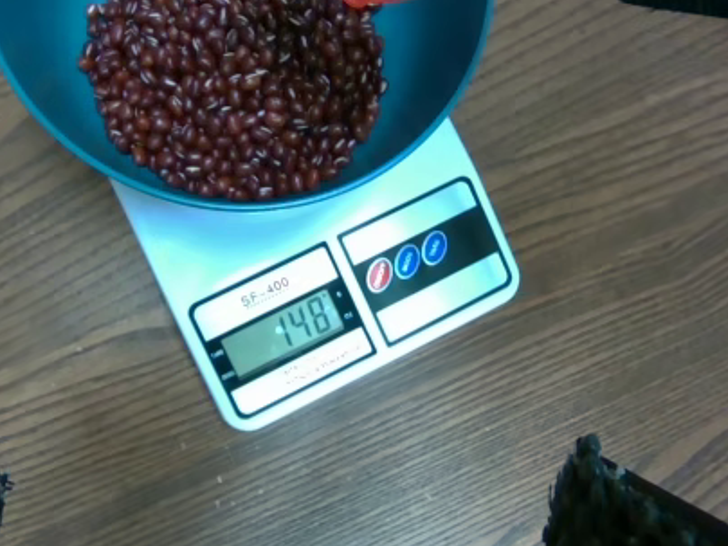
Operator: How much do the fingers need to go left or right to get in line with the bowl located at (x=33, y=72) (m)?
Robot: left 0.083m
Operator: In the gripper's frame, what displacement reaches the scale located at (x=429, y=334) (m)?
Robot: right 0.066m, then down 0.071m, then forward 0.158m
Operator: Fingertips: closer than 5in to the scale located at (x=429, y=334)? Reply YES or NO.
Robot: NO
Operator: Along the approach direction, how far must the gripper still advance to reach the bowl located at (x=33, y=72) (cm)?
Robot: 13.1cm
